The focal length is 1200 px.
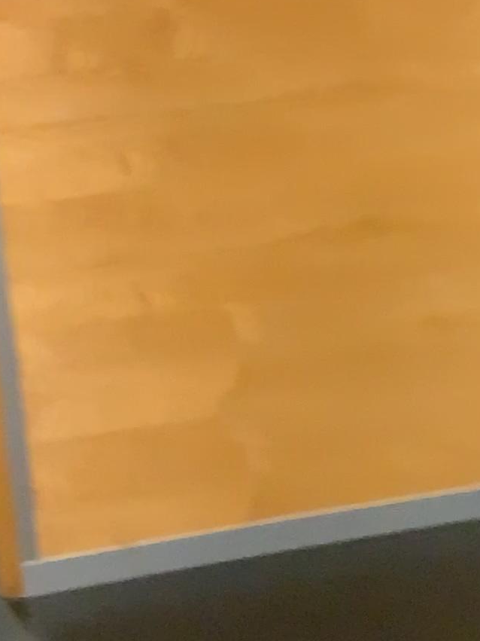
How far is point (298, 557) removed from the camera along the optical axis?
255 centimetres

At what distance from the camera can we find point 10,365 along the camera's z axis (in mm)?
2351

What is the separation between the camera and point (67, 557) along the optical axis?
2.53 meters

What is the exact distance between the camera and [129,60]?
2200 mm

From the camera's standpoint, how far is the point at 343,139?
2349 mm

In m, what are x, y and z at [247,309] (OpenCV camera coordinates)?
(0.02, -0.02, 2.43)

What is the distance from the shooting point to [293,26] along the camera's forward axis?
225 cm

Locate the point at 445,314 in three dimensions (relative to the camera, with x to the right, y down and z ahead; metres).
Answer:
(0.43, -0.01, 2.53)

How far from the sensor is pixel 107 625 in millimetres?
2375

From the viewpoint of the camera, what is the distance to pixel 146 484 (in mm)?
2520

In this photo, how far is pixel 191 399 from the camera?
97.3 inches
